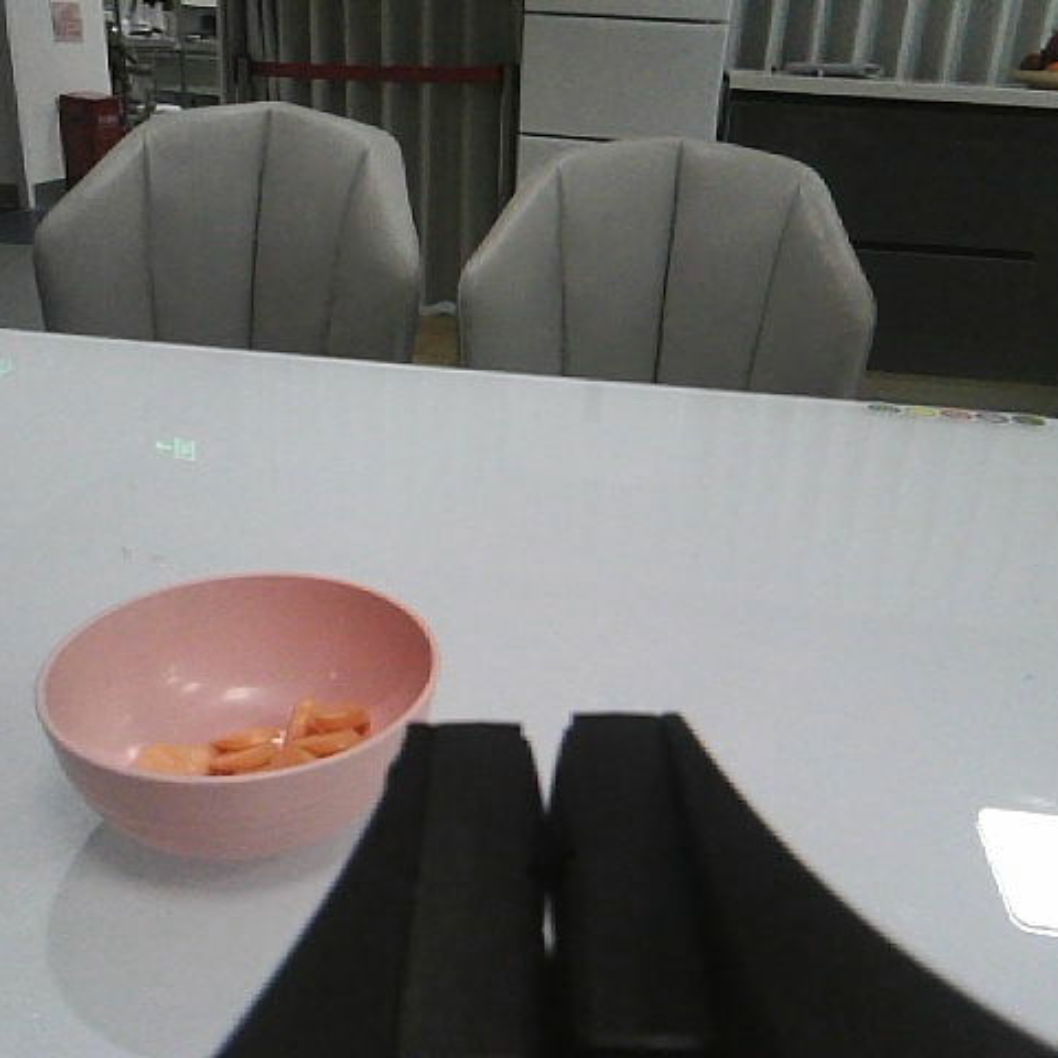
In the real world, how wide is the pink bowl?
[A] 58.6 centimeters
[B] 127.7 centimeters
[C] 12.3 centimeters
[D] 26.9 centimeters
C
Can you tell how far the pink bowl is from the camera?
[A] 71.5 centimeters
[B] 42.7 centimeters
B
